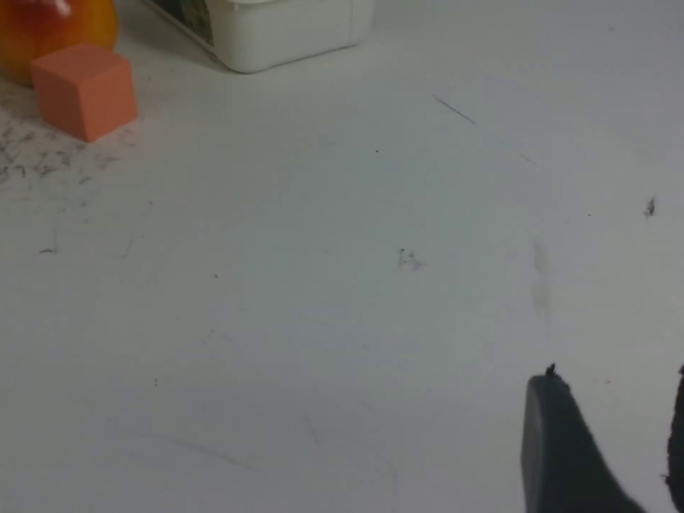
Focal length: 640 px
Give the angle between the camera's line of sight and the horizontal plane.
43°.
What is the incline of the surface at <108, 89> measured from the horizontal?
89°.
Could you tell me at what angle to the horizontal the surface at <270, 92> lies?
0°.
